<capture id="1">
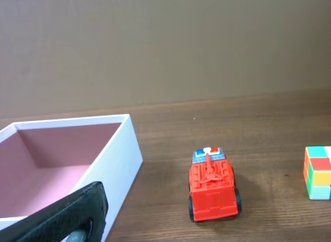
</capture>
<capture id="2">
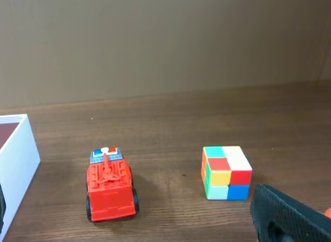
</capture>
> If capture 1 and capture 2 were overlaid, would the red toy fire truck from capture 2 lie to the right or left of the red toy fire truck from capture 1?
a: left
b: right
a
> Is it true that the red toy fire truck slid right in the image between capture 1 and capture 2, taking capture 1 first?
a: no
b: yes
a
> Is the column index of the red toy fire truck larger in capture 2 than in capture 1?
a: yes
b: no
b
